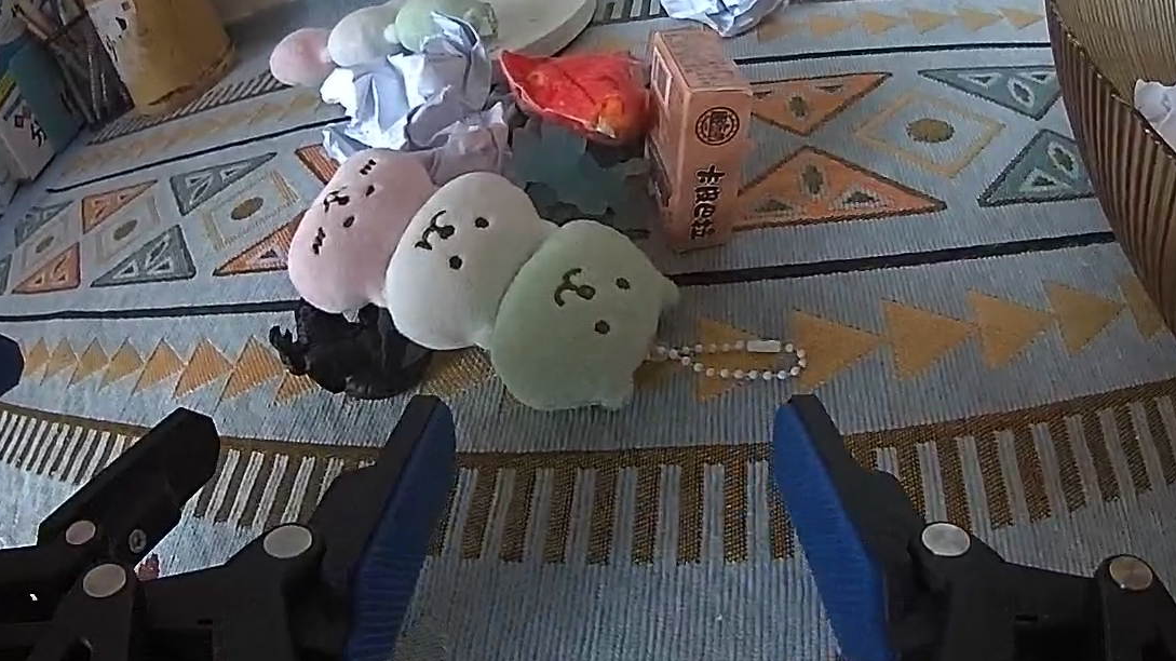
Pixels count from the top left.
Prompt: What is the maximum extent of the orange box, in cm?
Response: Approx. 6.8 centimetres

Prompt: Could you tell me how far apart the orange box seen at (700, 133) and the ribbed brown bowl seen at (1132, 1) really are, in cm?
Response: Approx. 18.0 centimetres

